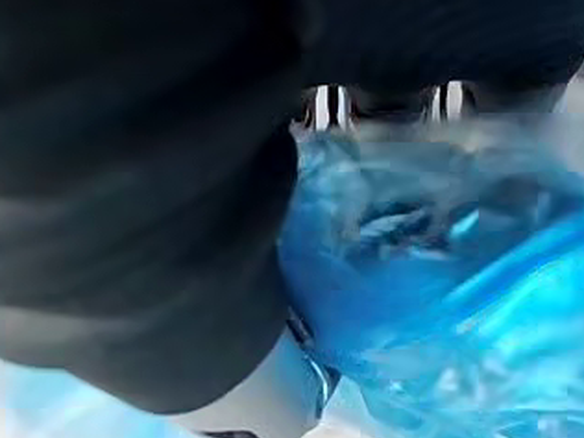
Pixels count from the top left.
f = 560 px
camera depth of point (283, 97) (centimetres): 6.2
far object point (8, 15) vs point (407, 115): point (407, 115)
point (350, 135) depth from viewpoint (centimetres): 11.2
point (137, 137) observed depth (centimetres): 5.0
